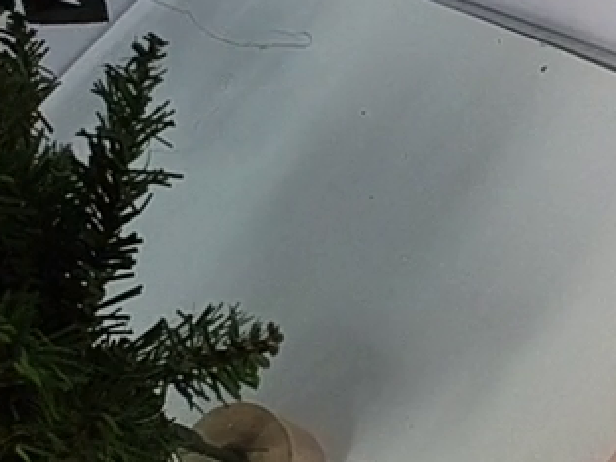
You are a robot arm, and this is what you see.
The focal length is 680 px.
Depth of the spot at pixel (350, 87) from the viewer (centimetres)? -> Depth: 53.8 centimetres.
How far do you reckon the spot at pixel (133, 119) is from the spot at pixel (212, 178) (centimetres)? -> About 34.2 centimetres, straight-line.
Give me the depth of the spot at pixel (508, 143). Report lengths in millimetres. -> Around 451 millimetres.
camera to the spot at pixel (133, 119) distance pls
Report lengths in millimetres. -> 212 millimetres.
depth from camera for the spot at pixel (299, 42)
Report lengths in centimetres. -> 59.3 centimetres or so.
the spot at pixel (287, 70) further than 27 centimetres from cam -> Yes.
